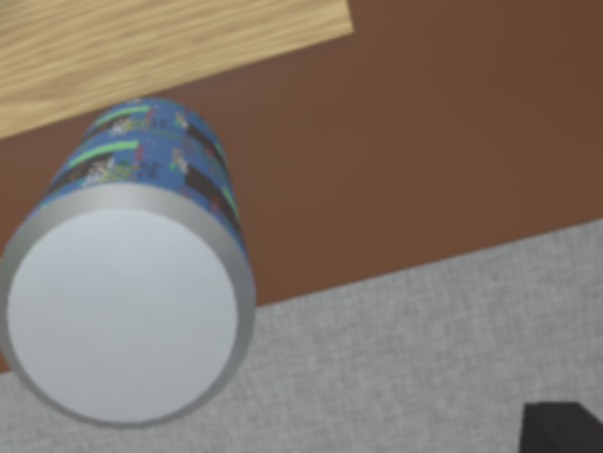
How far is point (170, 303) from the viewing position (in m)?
0.160

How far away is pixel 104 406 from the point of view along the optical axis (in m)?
0.164

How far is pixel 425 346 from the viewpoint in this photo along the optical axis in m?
1.173

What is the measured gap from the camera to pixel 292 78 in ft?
0.934

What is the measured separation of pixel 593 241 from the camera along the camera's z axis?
3.806 feet

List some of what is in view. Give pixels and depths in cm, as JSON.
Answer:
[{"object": "can", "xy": [129, 273], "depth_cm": 15.7}]
